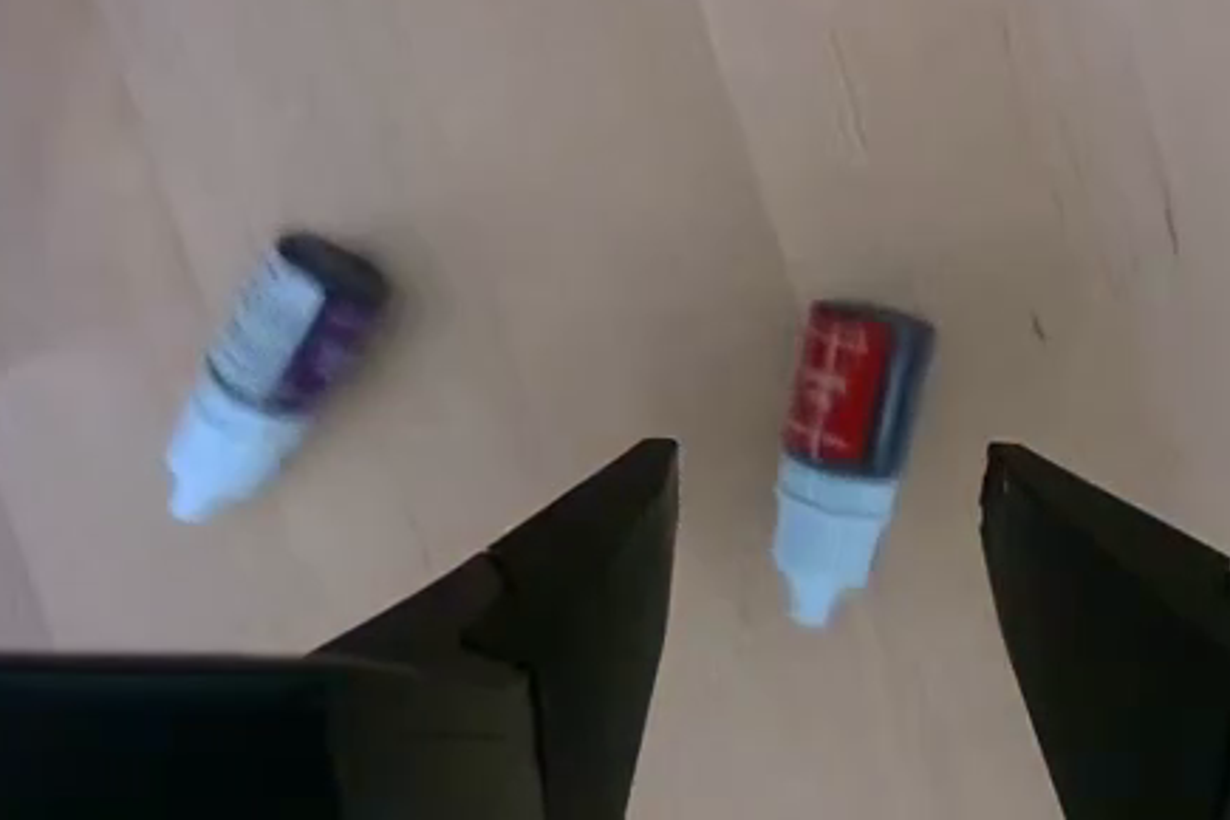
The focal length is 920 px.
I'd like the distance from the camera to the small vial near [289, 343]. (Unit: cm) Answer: 13.9 centimetres, roughly.
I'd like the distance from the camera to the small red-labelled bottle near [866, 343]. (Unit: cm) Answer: 13.4 centimetres, roughly.
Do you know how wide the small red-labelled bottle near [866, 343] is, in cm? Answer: My estimate is 1.7 centimetres.
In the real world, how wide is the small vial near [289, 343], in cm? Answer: 1.8 centimetres
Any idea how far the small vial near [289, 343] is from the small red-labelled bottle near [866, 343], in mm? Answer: I'd say 87 millimetres.
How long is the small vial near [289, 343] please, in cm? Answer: About 5.1 centimetres, I think.
